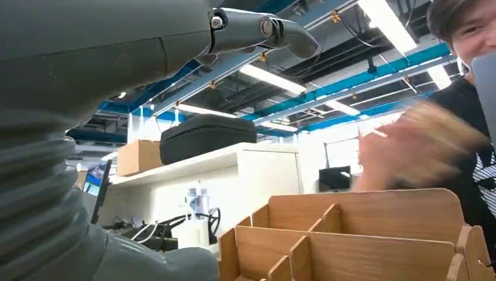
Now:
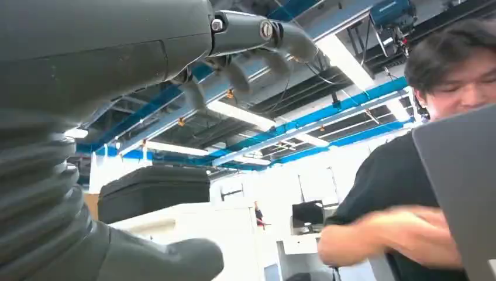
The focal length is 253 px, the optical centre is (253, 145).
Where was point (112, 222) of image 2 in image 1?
[173, 162]
